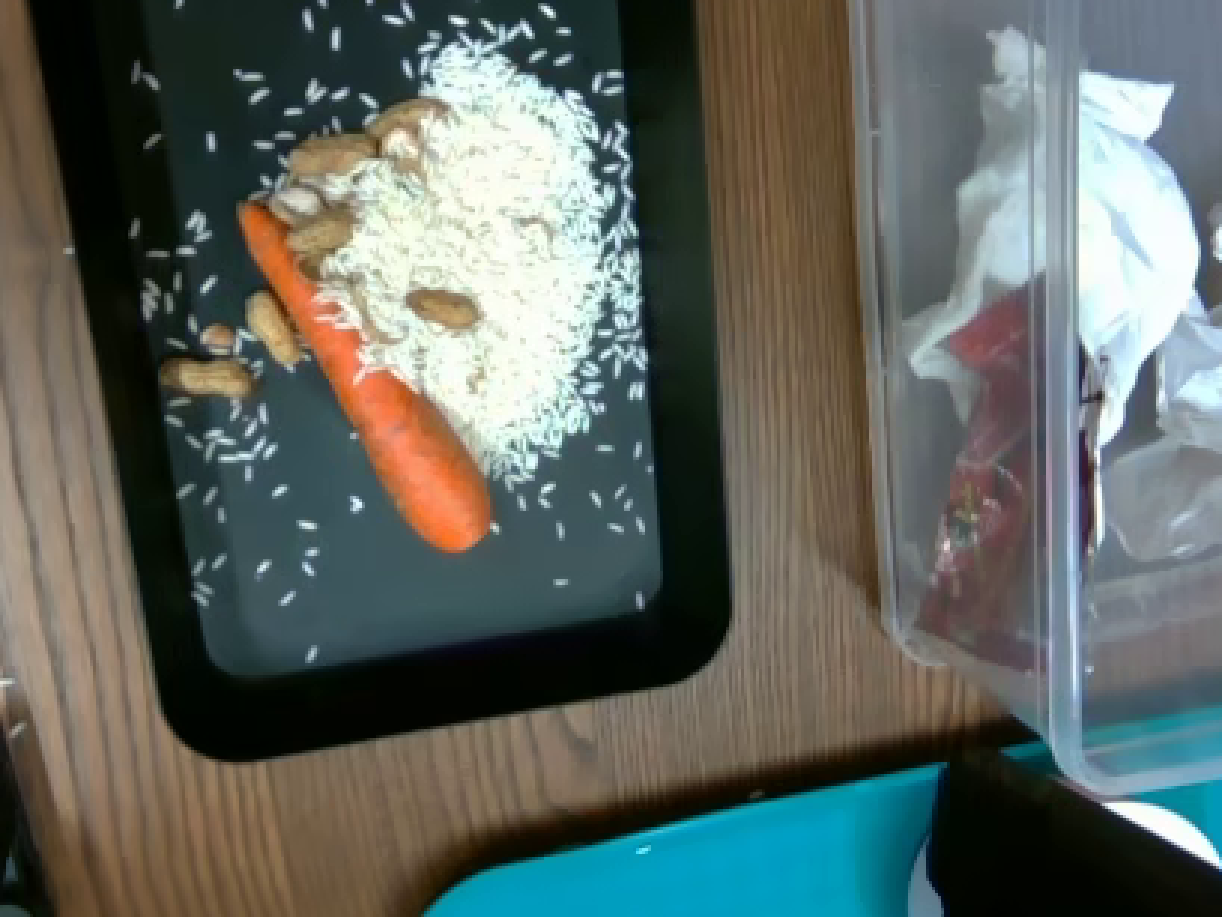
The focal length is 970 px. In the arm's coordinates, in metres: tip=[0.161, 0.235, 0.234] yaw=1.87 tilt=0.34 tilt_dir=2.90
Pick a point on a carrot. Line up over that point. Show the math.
Carrot: pixel (368, 410)
Spot straight below the gripper: (345, 427)
Offset right in the image: about 0.006 m
Offset up in the image: about 0.007 m
Image right, in the arm's axes = (cos(yaw), sin(yaw)) = (cos(1.87), sin(1.87)) = (-0.295, 0.956)
Image up, in the arm's axes = (-sin(yaw), cos(yaw)) = (-0.956, -0.295)
Move = offset right * image right + offset up * image up = 0.006 * (-0.295, 0.956) + 0.007 * (-0.956, -0.295) = (-0.008, 0.004) m
Goal = tip + move = (0.161, 0.235) + (-0.008, 0.004) = (0.153, 0.239) m
Length of the move = sqrt((-0.008)^2 + 0.004^2) = 0.009 m
Lined up before the move (within 0.02 m)? 0.009 < 0.02, so yes
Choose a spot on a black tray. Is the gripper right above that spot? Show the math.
Black tray: pixel (688, 350)
Spot straight below the gripper: (345, 427)
Offset right in the image: about 0.120 m
Offset up in the image: about 0.025 m
Image right, in the arm's axes = (cos(yaw), sin(yaw)) = (cos(1.87), sin(1.87)) = (-0.295, 0.956)
Image up, in the arm's axes = (-sin(yaw), cos(yaw)) = (-0.956, -0.295)
Move = offset right * image right + offset up * image up = 0.120 * (-0.295, 0.956) + 0.025 * (-0.956, -0.295) = (-0.059, 0.107) m
Goal = tip + move = (0.161, 0.235) + (-0.059, 0.107) = (0.102, 0.342) m
Length of the move = sqrt((-0.059)^2 + 0.107^2) = 0.122 m
Lined up (within 0.02 m)? 0.122 >= 0.02, so no
